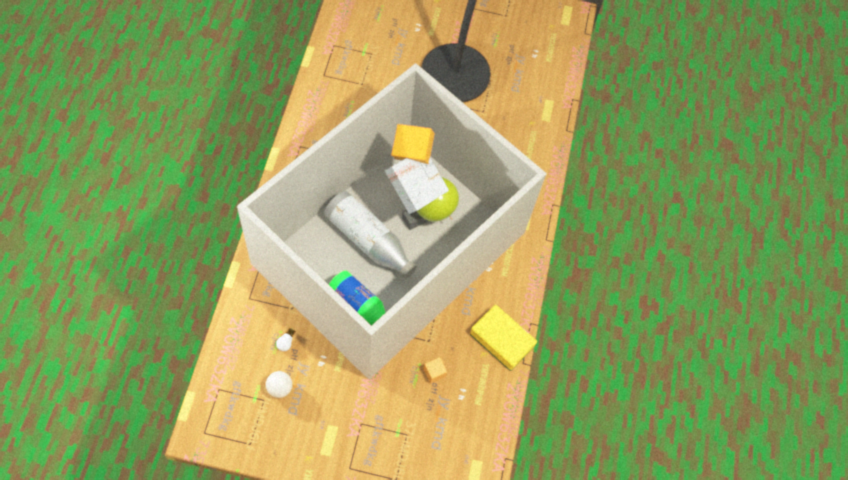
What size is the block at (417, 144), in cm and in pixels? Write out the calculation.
Physical size ≈ 6.4 cm
Endpoints: (394, 141), (431, 146)
Size in the image = √((431 − 394)² + (146 − 141)²) = 37 px
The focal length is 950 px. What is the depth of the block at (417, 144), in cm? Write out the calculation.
Depth = focal length × physical size ÷ size in the image = 950 × 6.4 ÷ 37 = 164.3 cm
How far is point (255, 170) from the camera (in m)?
2.453
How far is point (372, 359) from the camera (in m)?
1.522
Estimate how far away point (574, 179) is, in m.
2.506
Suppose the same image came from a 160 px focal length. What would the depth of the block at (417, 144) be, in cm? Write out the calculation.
Depth = focal length × physical size ÷ size in the image = 160 × 6.4 ÷ 37 = 27.7 cm
